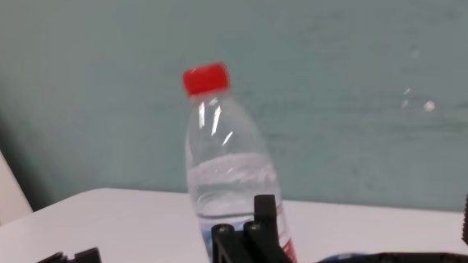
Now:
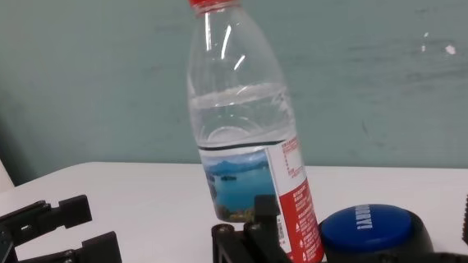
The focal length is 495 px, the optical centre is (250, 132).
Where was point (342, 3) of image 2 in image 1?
[333, 58]
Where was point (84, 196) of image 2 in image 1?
[96, 249]
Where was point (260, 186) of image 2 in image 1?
hidden
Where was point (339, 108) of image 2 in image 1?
[332, 151]
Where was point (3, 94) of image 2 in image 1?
[22, 121]
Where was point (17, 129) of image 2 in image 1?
[34, 155]
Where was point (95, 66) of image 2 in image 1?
[109, 101]
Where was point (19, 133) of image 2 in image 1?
[36, 159]
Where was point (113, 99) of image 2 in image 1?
[125, 131]
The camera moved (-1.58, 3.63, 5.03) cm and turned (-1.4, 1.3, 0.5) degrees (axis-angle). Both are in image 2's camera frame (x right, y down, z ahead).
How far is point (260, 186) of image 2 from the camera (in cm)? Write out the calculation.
Same point in image 1: hidden, so can't triangulate
Estimated depth ≈ 28.4 cm
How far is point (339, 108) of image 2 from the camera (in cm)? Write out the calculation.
Same point in image 1: (332, 151)
Lens distortion: small
Corrected for the turn = (332, 151) rotated by (1.4, -1.3, -0.5) degrees = (321, 138)
Disparity in y = 138 − 108 = 30 px
Pixels from centre = 138 − 132 = 6 px
Depth = (focal length × move down − pixels from centre × move ahead) ÷ disparity = (495 × 3.63 − 6 × 5.03) ÷ 30 = (1796.85 − 30.18) ÷ 30 = 1766.67 ÷ 30 = 58.9 cm
